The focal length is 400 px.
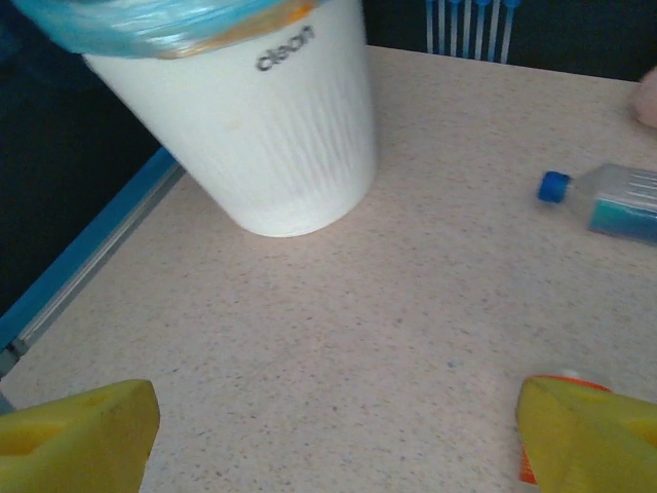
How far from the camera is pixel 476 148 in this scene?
494mm

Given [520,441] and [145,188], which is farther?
[145,188]

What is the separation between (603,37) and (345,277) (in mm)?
417

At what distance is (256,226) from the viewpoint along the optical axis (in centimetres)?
48.3

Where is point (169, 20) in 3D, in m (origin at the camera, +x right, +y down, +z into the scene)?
(-0.098, -0.142, 0.244)

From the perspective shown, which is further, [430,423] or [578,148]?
[578,148]

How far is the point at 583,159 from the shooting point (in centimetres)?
44.8

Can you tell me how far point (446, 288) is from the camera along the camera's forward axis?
0.410 metres

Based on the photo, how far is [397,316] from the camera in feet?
1.334

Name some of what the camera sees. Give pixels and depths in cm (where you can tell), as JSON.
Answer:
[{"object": "orange label", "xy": [526, 465]}, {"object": "blue-capped bottle", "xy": [616, 200], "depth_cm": 36.1}, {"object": "bin", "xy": [268, 135], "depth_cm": 34.5}]

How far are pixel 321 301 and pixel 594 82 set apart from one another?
440mm

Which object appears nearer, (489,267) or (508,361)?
(508,361)

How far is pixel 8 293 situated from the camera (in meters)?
0.555

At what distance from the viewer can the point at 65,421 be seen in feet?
0.229

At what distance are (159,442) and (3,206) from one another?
37.0 cm

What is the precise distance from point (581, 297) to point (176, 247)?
468 millimetres

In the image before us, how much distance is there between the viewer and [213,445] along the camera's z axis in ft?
1.262

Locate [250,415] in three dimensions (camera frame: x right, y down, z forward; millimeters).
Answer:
(-77, 161, 391)
